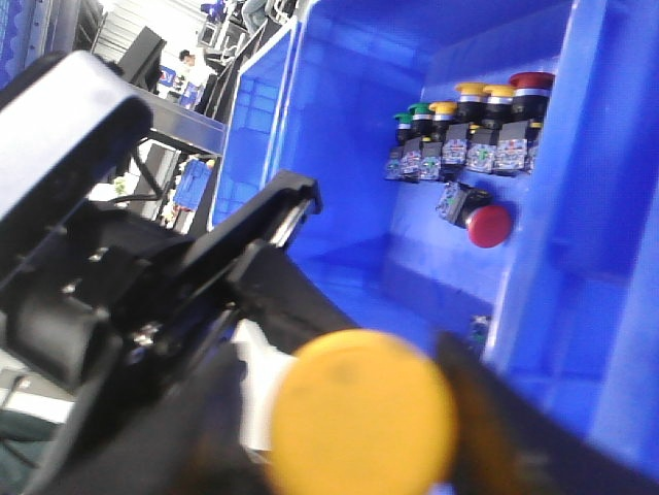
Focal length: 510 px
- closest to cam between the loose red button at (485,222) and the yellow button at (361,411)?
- The yellow button is nearer the lens.
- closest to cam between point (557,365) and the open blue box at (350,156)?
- Point (557,365) is nearer the lens.
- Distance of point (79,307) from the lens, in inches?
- Looks like 6 inches.
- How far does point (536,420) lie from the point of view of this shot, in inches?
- Maybe 3 inches.
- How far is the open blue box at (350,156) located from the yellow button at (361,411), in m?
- ~0.51 metres
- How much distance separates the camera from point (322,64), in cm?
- About 56 centimetres from the camera.
